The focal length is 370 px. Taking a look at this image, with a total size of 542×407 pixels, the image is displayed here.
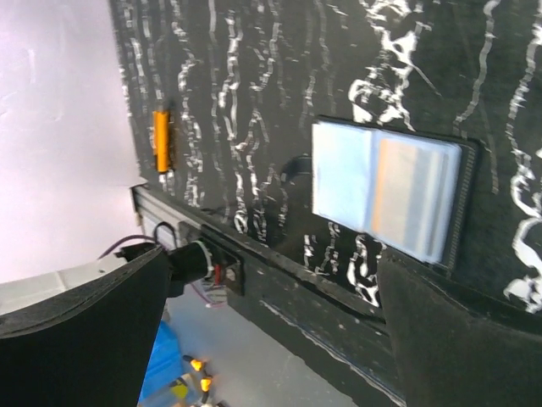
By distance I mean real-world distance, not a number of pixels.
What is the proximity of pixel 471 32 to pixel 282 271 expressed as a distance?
1.102 feet

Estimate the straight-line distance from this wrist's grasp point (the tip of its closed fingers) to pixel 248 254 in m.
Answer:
0.390

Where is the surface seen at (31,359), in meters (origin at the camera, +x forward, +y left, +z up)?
(0.065, 0.043, -0.028)

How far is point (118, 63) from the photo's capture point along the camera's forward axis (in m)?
0.731

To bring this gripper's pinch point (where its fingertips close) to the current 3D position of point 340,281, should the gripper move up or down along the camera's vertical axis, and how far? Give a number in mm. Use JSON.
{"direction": "down", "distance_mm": 65}

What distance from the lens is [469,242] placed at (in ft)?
0.903

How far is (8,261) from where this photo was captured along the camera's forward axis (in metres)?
0.709

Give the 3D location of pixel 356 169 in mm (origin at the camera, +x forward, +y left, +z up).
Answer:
(329, -77, 31)

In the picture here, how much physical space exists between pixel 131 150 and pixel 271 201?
474 millimetres

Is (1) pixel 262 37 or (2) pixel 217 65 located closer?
(1) pixel 262 37

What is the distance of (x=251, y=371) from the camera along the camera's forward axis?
0.633 m

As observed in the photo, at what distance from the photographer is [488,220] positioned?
0.260 metres

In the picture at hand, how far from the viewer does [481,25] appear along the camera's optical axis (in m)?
0.231

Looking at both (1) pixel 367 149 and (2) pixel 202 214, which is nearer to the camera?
(1) pixel 367 149

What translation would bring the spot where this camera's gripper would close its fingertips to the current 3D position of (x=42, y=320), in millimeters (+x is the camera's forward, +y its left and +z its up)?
(-73, 48, -4)

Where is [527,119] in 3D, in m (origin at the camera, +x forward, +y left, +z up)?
(0.225, -0.160, 0.053)

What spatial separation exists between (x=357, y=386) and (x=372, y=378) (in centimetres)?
3.0

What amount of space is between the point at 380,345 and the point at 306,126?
240 mm

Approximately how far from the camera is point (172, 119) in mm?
605

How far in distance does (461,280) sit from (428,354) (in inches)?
8.72

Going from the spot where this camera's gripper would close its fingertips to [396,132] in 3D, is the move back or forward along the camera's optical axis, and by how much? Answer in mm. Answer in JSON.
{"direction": "forward", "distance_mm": 144}

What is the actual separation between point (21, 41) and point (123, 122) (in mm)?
214

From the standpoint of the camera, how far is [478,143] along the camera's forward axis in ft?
0.826

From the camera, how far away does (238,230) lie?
1.763ft

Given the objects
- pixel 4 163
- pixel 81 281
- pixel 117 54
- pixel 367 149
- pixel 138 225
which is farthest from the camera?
pixel 138 225

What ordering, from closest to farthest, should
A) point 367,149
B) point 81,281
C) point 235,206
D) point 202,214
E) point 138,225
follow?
point 367,149
point 81,281
point 235,206
point 202,214
point 138,225
